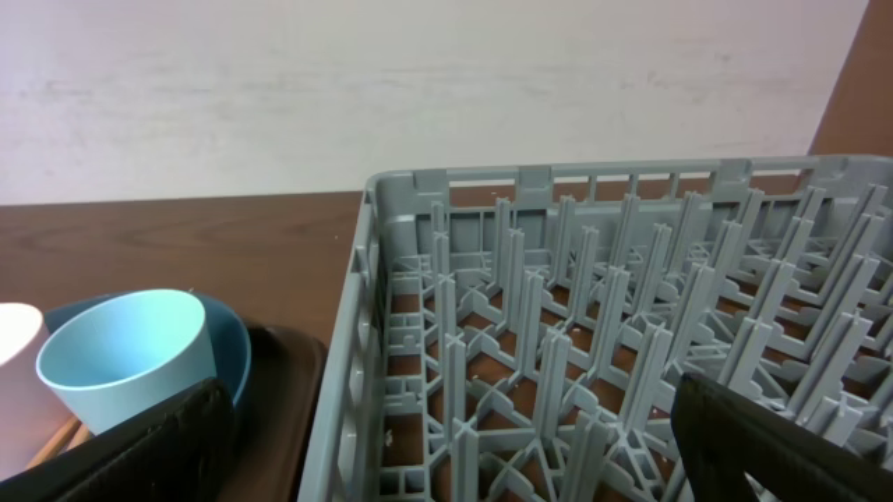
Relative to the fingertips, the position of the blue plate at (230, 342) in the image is higher.
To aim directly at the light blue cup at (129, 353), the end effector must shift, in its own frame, down.
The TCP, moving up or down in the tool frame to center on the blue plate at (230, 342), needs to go 110 millimeters down.
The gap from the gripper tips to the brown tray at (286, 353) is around 280 millimeters.
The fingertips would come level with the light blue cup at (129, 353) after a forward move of 145 millimeters.
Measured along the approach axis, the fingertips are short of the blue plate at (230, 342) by 174 millimeters.
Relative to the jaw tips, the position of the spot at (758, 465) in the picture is lower.
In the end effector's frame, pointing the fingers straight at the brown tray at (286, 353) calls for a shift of 120 millimeters left and 145 millimeters down.
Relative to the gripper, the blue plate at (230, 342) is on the left.
